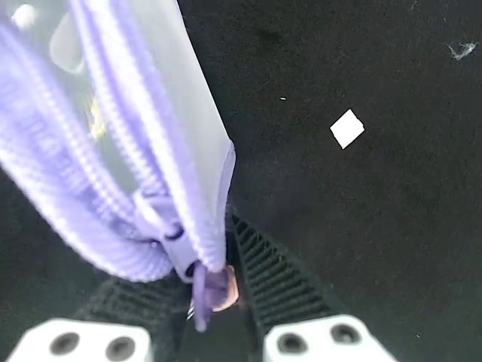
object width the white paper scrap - 25 millimetres
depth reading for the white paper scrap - 278 millimetres
